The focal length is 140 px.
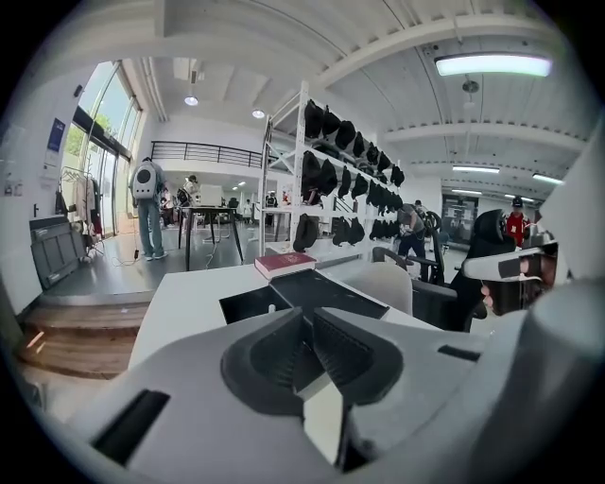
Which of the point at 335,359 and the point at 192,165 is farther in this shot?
the point at 192,165

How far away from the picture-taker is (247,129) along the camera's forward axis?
4453mm

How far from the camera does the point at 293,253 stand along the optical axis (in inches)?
26.27

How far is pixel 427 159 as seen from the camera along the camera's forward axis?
9.435ft

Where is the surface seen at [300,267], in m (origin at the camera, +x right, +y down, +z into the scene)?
(-0.019, 0.108, 0.549)

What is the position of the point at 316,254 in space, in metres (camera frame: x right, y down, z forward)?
(0.090, 0.121, 1.126)

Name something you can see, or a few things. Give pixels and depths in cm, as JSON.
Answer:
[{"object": "box", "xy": [249, 305], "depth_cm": 30.5}]

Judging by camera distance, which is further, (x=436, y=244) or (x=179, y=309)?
(x=436, y=244)

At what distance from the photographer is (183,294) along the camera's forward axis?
12.93 inches

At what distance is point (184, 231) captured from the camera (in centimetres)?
312.8

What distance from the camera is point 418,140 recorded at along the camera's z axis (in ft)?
7.269

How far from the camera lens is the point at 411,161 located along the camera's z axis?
326.3 cm

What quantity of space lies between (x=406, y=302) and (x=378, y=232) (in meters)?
1.261

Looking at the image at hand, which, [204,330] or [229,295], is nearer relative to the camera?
[204,330]

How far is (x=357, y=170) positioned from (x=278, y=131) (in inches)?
34.66

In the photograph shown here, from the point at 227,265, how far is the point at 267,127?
1.675 metres

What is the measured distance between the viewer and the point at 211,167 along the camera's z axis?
4.297 m

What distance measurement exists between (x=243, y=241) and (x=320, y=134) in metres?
2.593
